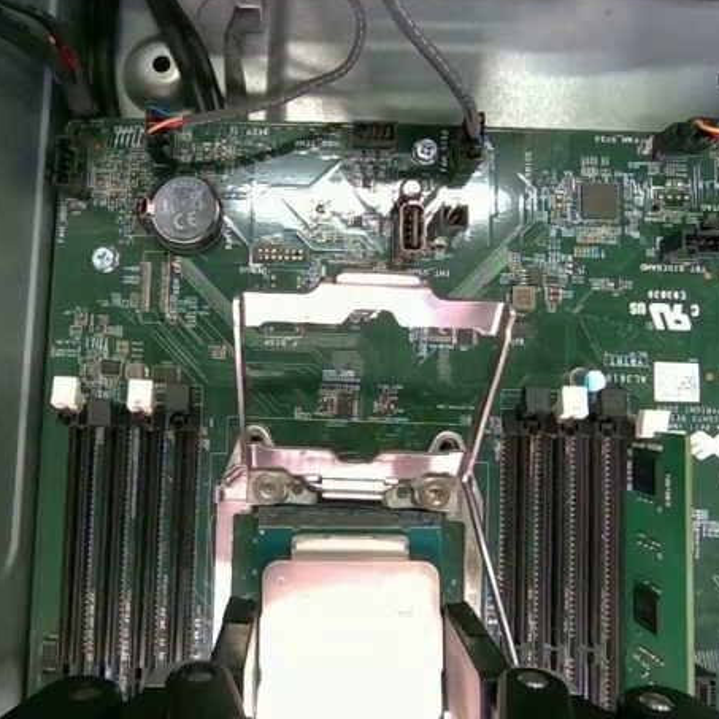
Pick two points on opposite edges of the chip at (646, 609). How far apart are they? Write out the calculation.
True span ≈ 1.1 cm
Edges: (646, 584), (646, 629)
Span in pixels = 629 − 584 = 45 px
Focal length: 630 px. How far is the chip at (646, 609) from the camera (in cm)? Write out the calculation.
Depth = focal length × true span ÷ span in pixels = 630 × 1.1 ÷ 45 = 15.4 cm
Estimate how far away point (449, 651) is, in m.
0.136
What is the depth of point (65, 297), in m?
0.186
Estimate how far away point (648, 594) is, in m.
0.159
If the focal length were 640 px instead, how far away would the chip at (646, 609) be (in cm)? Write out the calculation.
Depth = focal length × true span ÷ span in pixels = 640 × 1.1 ÷ 45 = 15.6 cm
